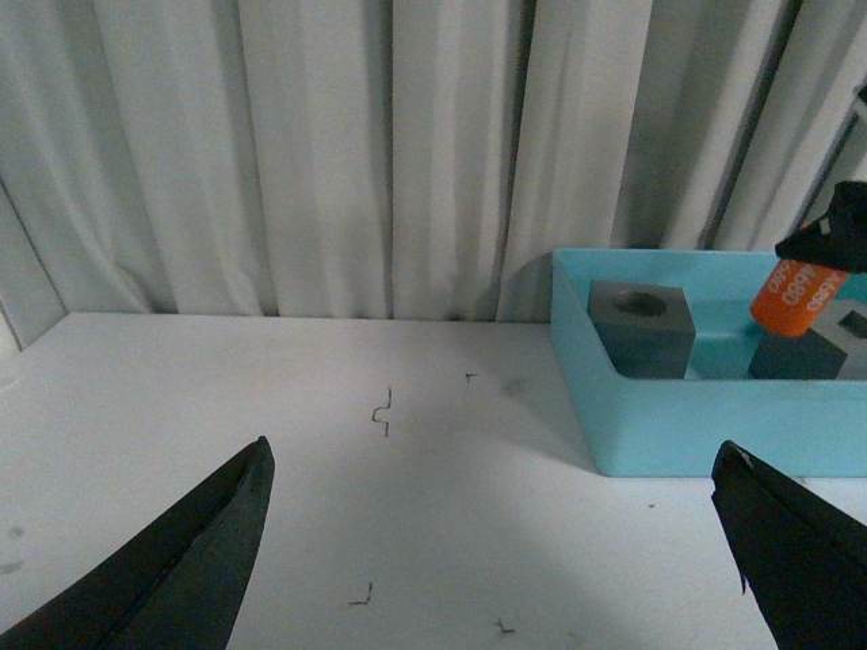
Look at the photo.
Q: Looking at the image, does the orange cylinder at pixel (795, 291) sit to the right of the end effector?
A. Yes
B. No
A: A
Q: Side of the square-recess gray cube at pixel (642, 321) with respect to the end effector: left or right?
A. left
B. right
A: B
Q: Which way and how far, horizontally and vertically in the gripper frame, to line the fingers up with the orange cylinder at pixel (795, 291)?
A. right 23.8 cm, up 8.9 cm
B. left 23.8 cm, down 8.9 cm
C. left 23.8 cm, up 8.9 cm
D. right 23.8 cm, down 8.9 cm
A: D
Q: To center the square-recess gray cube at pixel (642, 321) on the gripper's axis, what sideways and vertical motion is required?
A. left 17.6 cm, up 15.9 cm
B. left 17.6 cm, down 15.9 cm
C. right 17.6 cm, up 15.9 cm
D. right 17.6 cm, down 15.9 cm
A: D
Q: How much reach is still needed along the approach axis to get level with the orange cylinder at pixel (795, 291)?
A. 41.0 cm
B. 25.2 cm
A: B
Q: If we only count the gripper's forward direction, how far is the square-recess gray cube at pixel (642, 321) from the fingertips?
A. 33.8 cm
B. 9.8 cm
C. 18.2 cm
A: A
